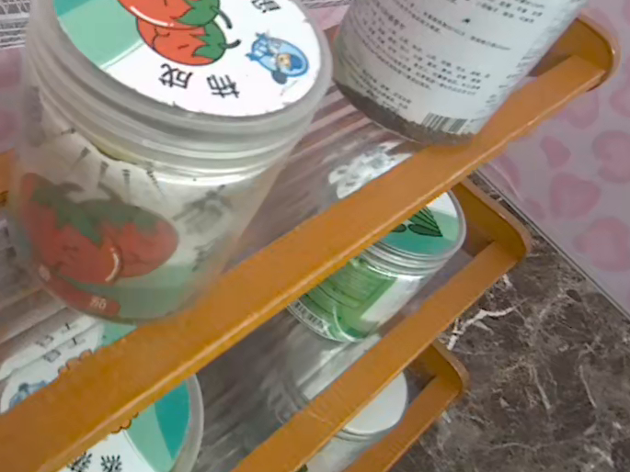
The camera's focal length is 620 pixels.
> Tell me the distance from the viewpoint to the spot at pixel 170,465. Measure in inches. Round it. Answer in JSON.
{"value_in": 9}
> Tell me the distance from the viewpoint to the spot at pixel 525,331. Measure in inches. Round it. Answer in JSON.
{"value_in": 29}
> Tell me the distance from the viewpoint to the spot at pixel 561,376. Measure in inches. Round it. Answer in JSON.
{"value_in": 28}
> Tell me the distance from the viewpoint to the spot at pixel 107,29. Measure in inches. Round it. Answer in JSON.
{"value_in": 6}
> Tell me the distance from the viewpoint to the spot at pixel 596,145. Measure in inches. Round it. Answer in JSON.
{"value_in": 35}
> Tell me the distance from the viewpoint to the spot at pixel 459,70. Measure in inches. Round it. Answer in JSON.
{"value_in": 12}
